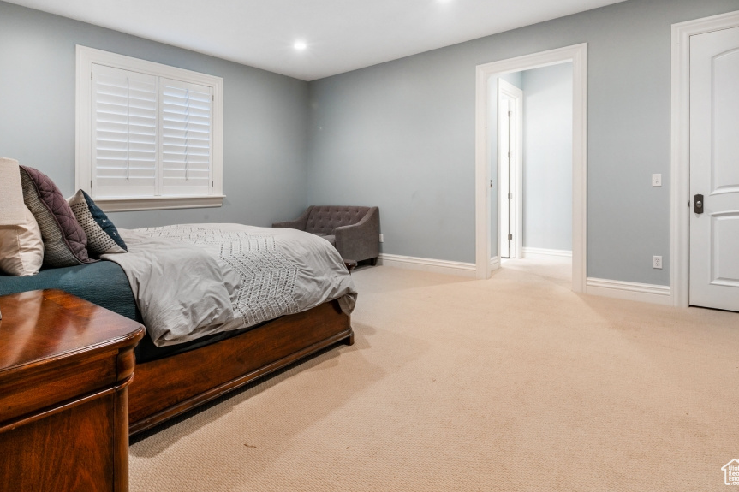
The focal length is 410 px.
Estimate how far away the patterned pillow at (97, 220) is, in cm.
193.8
